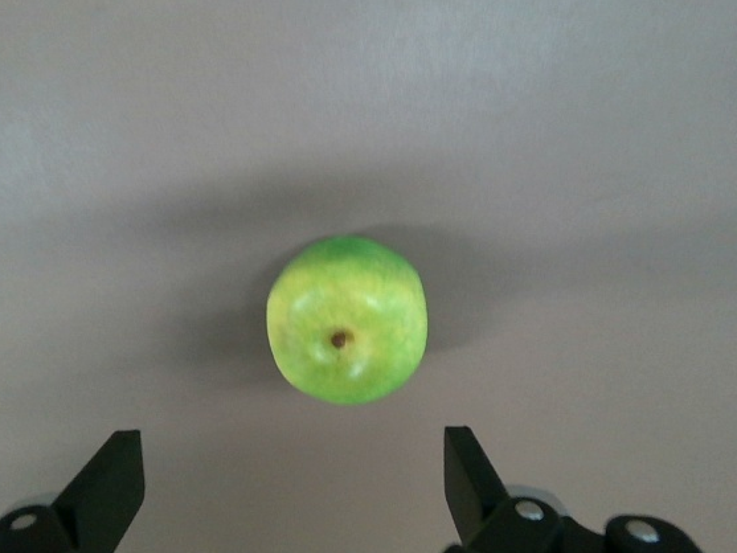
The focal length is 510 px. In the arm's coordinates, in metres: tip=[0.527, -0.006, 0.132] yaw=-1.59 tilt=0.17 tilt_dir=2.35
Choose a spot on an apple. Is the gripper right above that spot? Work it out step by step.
Apple: at (348, 319)
Where the gripper would land: (320, 344)
Offset right in the image ≈ 0.013 m
Offset up in the image ≈ 0.013 m
Image right, in the arm's axes = (cos(yaw), sin(yaw)) = (cos(-1.59), sin(-1.59)) = (-0.019, -1.000)
Image up, in the arm's axes = (-sin(yaw), cos(yaw)) = (1.000, -0.019)
Move = offset right × image right + offset up × image up = 0.013 × (-0.019, -1.000) + 0.013 × (1.000, -0.019) = (0.013, -0.013) m
New position = tip + move = (0.527, -0.006) + (0.013, -0.013) = (0.540, -0.019) m
Distance to move = √(0.013² + (-0.013)²) = 0.018 m
Lined up (within 0.02 m)? 0.018 < 0.02, so yes
